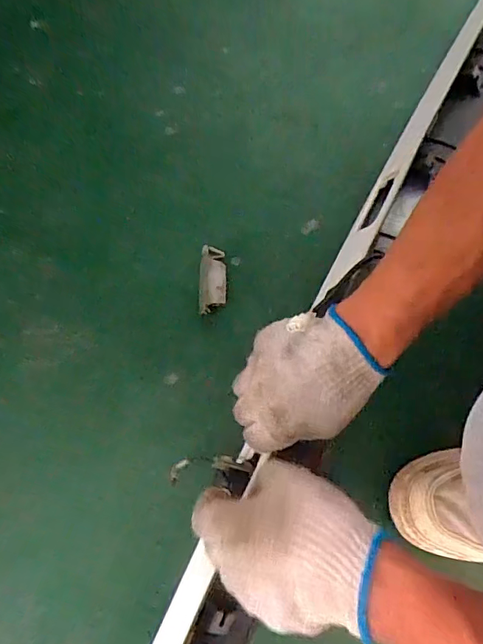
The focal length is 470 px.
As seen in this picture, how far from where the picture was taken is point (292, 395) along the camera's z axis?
1.143ft

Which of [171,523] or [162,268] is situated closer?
[171,523]

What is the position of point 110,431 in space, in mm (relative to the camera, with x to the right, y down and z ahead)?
(-140, 117, 502)

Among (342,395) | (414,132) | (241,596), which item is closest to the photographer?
(241,596)

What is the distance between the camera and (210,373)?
0.51 metres

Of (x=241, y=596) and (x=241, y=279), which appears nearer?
(x=241, y=596)

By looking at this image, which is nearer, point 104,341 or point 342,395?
point 342,395

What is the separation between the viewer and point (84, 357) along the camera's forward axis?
0.51 m

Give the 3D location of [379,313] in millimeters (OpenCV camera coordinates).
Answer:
(95, -6, 323)

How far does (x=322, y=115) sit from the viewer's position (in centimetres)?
57.1

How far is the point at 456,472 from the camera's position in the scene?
17.89 inches

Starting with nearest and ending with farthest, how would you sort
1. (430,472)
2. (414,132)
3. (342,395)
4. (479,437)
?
1. (479,437)
2. (342,395)
3. (430,472)
4. (414,132)

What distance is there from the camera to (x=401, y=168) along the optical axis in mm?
504

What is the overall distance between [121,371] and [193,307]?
0.342ft

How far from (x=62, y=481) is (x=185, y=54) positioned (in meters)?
0.49

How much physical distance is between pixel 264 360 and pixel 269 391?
0.085 feet

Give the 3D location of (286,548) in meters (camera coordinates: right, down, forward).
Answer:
(0.026, 0.134, 0.277)

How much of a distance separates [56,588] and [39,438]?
0.488 feet

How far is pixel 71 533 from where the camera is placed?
0.48 meters

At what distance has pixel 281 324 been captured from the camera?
1.244 feet

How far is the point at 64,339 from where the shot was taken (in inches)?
20.27

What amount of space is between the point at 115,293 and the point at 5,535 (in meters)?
0.27

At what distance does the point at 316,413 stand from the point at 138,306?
0.26m
